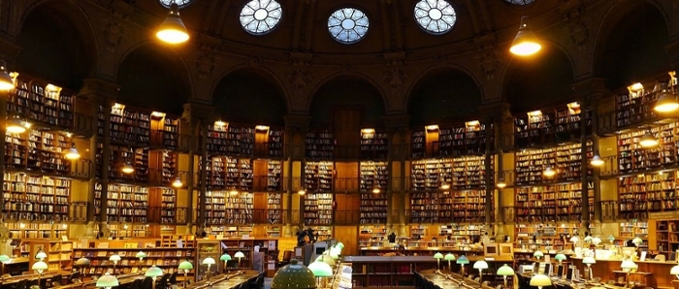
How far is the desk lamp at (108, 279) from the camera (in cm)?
847.7
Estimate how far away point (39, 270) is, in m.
11.18
